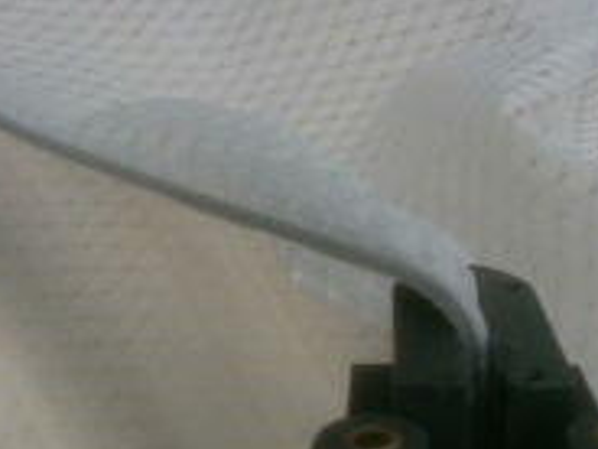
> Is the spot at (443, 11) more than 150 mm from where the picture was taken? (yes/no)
Yes.
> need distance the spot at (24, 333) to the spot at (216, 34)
100 mm.
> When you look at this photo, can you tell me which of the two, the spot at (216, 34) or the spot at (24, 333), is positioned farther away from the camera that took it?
The spot at (216, 34).
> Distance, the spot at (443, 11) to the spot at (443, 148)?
47 mm.
